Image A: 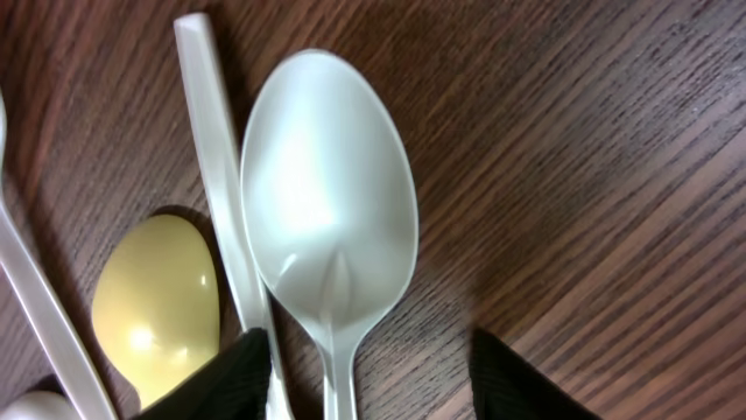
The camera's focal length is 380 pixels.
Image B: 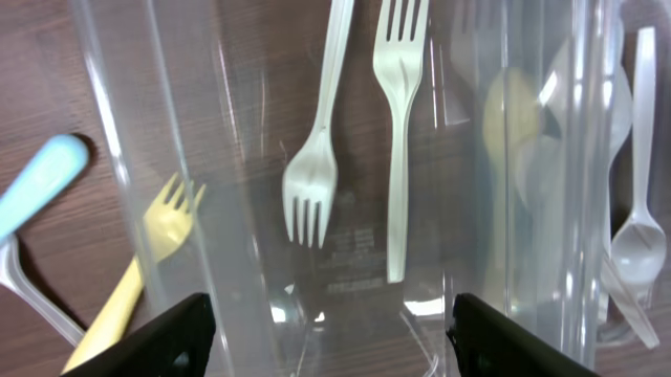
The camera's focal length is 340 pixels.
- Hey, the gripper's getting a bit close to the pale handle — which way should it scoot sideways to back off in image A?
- Right.
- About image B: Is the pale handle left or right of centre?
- Right.
